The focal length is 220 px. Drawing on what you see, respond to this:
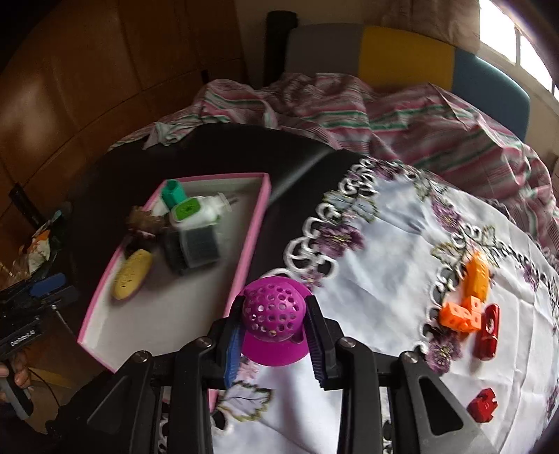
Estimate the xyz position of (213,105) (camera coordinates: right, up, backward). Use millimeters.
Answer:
(-202, 454, -580)

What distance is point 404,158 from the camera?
1.470ft

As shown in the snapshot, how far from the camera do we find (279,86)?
0.800 m

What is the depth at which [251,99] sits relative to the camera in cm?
55.9

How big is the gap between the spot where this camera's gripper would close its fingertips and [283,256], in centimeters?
11.9

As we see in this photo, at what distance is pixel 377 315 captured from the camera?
19.4 centimetres

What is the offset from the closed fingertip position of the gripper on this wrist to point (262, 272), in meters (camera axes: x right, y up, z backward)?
(-0.015, 0.005, -0.106)

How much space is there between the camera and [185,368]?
62mm

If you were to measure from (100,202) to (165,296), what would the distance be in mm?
392

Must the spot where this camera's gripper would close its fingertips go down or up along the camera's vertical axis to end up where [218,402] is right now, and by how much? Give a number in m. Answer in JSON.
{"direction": "down", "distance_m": 0.109}

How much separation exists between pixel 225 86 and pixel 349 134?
0.493 metres

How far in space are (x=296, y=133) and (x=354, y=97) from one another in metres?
0.233

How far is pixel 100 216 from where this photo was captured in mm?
364

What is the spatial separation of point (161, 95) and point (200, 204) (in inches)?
41.37

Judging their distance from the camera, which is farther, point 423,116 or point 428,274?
point 423,116

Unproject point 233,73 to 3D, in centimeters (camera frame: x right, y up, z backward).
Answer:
(-27.1, 112.0, -106.0)

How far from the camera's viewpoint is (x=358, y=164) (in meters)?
0.346

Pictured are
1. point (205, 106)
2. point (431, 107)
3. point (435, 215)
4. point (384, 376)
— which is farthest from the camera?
point (205, 106)

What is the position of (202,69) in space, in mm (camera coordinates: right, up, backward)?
(-423, 1018, -892)

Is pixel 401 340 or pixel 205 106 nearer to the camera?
pixel 401 340

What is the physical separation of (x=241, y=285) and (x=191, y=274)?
0.074 metres

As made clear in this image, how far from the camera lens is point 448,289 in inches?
7.76

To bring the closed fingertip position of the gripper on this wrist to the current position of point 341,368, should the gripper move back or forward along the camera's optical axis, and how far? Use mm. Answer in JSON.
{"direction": "back", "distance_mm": 62}

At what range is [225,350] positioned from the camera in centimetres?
7.5

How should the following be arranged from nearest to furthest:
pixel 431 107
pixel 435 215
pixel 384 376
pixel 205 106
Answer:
1. pixel 384 376
2. pixel 435 215
3. pixel 431 107
4. pixel 205 106

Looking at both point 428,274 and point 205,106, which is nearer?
point 428,274

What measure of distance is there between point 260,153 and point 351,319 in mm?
348
